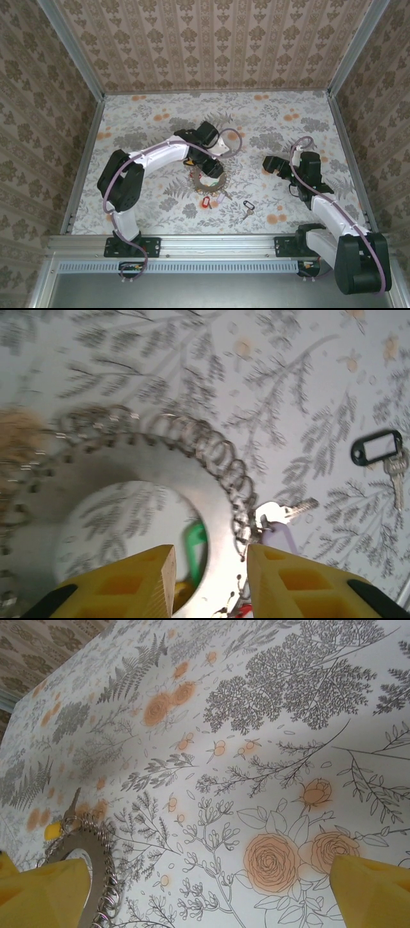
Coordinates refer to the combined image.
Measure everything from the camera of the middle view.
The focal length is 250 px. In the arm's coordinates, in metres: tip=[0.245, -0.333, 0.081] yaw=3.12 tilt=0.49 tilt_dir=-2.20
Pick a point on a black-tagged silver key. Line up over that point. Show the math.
Black-tagged silver key: at (377, 448)
Going straight down, the gripper lands at: (180, 514)
Offset right in the image ≈ 0.157 m
Offset up in the image ≈ 0.038 m
Image right, in the arm's axes = (cos(yaw), sin(yaw)) = (cos(3.12), sin(3.12)) = (-1.000, 0.022)
Image up, in the arm's axes = (-sin(yaw), cos(yaw)) = (-0.022, -1.000)
Move = offset right * image right + offset up * image up = 0.157 * (-1.000, 0.022) + 0.038 * (-0.022, -1.000) = (-0.158, -0.035) m
New position = tip + move = (0.245, -0.333) + (-0.158, -0.035) = (0.087, -0.368) m
Distance to move = sqrt((-0.158)^2 + (-0.035)^2) = 0.162 m
Lined up already (within 0.02 m)? 0.162 >= 0.02, so no
